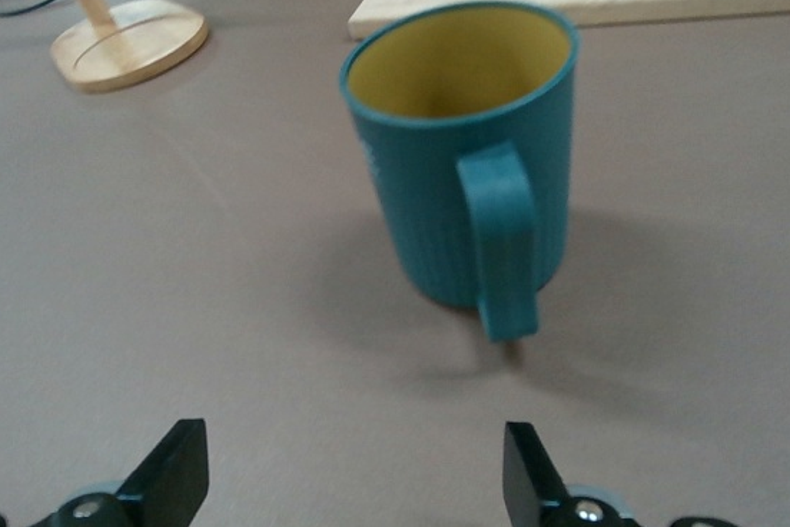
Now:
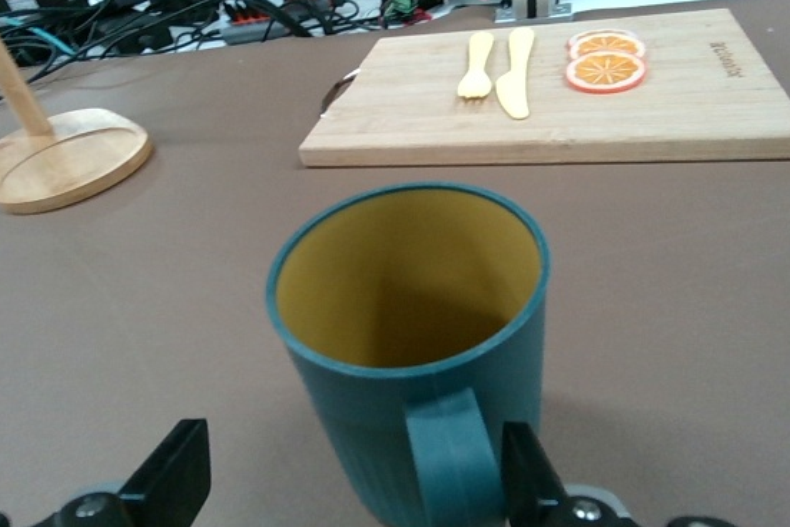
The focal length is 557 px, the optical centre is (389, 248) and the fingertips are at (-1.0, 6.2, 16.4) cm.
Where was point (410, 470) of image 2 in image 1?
[460, 215]
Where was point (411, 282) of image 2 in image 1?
[459, 92]
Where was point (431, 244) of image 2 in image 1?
[475, 58]
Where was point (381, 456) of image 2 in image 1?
[434, 217]
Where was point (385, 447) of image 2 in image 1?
[438, 205]
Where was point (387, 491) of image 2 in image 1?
[438, 259]
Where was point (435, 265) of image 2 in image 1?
[479, 75]
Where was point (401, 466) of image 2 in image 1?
[451, 223]
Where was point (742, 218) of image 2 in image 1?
[776, 63]
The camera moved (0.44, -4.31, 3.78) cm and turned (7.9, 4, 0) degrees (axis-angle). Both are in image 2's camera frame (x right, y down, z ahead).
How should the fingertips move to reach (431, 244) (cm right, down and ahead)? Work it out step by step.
In image 1: (475, 58)
Lens distortion: small
Corrected for the turn = (475, 58) rotated by (-7.9, -4, 0) degrees = (433, 142)
Disparity in y = 142 − 244 = -102 px
Pixels from centre = 142 − 248 = -106 px
Depth = (focal length × move down − pixels from centre × move ahead) ÷ disparity = (557 × (-4.31) − (-106) × 3.78) ÷ (-102) = (-2400.67 − (-400.68)) ÷ (-102) = -1999.99 ÷ (-102) = 19.6 cm
Right of the camera = (x − centre x) × depth ÷ focal length = (431 − 389) × 19.6 ÷ 557 = 1.5 cm
Down from the camera = (y − centre y) × depth ÷ focal length = (244 − 248) × 19.6 ÷ 557 = -0.1 cm
From the fingertips = (right, down, depth) − fingertips = (1.5, -0.1, 19.6) − (-1.0, 6.2, 16.4) = (2.5, -6.3, 3.2) cm
Would the fingertips close on that exact spot? no
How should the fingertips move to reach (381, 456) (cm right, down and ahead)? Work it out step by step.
In image 1: (434, 217)
Lens distortion: small
Corrected for the turn = (434, 217) rotated by (-7.9, -4, 0) degrees = (395, 294)
Disparity in y = 294 − 456 = -162 px
Pixels from centre = 294 − 248 = 46 px
Depth = (focal length × move down − pixels from centre × move ahead) ÷ disparity = (557 × (-4.31) − 46 × 3.78) ÷ (-162) = (-2400.67 − 173.88) ÷ (-162) = -2574.55 ÷ (-162) = 15.9 cm
Right of the camera = (x − centre x) × depth ÷ focal length = (381 − 389) × 15.9 ÷ 557 = -0.2 cm
Down from the camera = (y − centre y) × depth ÷ focal length = (456 − 248) × 15.9 ÷ 557 = 5.9 cm
From the fingertips = (right, down, depth) − fingertips = (-0.2, 5.9, 15.9) − (-1.0, 6.2, 16.4) = (0.8, -0.3, -0.5) cm
Would the fingertips close on that exact spot? yes
